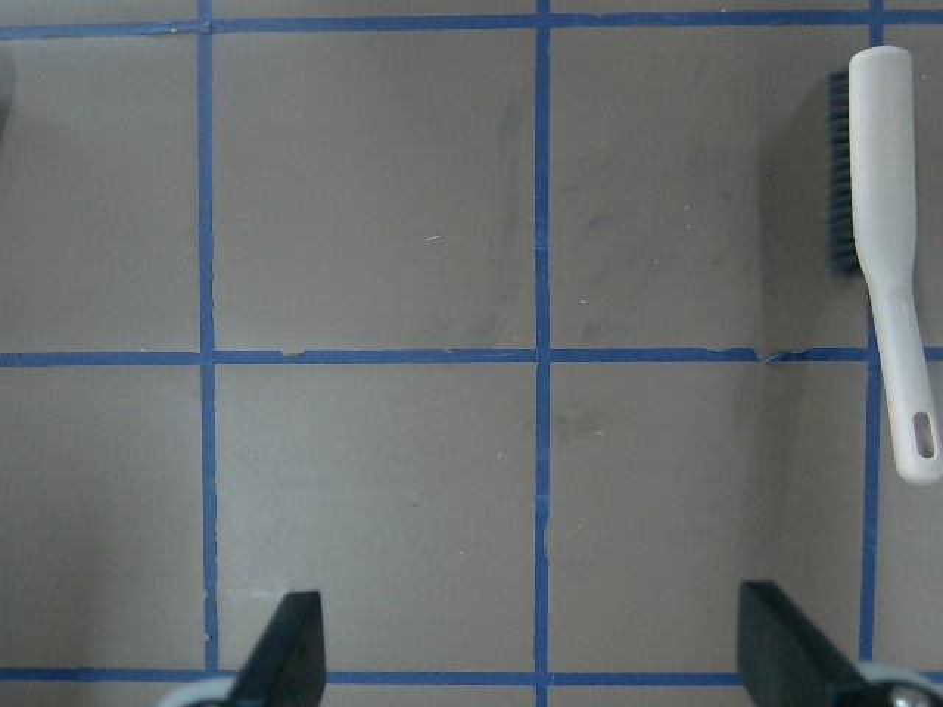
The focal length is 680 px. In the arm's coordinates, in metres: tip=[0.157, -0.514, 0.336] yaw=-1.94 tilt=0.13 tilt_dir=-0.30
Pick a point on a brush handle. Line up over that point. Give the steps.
Brush handle: pixel (878, 72)
Going straight down, the gripper lands at: (500, 447)
Gap right in the picture ≈ 0.244 m
Gap up in the picture ≈ 0.238 m
Picture right, in the arm's axes = (cos(yaw), sin(yaw)) = (cos(-1.94), sin(-1.94)) = (-0.361, -0.933)
Picture up, in the arm's axes = (-sin(yaw), cos(yaw)) = (0.933, -0.361)
Move = gap right · picture right + gap up · picture up = 0.244 · (-0.361, -0.933) + 0.238 · (0.933, -0.361) = (0.134, -0.314) m
Target = tip + move = (0.157, -0.514) + (0.134, -0.314) = (0.291, -0.828) m
Distance to move = √(0.134² + (-0.314)²) = 0.341 m
Lined up before moving (within 0.02 m)? 0.341 ≥ 0.02, so no
